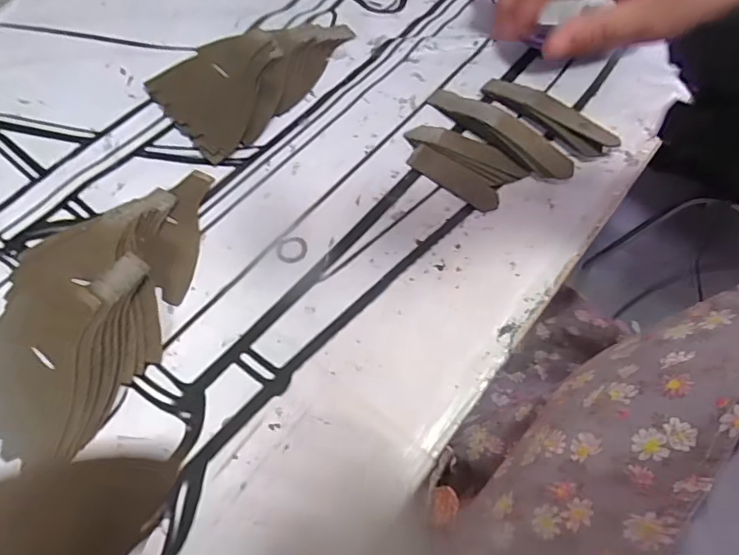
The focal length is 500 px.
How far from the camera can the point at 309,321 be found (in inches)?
18.01

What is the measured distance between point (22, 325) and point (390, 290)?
326 mm

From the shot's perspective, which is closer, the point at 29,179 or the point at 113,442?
the point at 113,442

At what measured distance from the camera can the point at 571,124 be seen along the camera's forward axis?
0.519 m

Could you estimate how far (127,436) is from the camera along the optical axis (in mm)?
413

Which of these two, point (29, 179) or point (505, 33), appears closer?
point (505, 33)

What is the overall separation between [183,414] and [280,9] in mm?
501

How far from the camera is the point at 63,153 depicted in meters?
0.543

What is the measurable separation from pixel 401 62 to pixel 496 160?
0.586 ft

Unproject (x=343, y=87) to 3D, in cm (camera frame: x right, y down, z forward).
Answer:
(-3.0, -22.1, 58.2)

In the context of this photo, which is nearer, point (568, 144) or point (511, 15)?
point (511, 15)

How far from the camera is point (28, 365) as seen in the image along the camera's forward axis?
0.422 m

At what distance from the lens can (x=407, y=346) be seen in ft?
1.466

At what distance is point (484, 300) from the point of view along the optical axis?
0.467 meters

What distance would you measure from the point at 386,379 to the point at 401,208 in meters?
0.178

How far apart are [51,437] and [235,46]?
426mm

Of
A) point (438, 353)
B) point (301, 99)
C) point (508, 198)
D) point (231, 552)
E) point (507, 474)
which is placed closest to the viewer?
point (507, 474)

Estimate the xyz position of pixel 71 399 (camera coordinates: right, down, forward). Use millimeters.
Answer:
(-242, 99, 407)

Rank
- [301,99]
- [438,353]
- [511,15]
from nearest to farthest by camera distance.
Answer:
1. [511,15]
2. [438,353]
3. [301,99]

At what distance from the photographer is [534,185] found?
51.9 centimetres

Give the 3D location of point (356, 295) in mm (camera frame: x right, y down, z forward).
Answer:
(-12, 17, 471)

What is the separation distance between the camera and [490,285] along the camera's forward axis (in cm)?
47.3

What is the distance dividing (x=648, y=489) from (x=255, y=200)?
41.7 cm
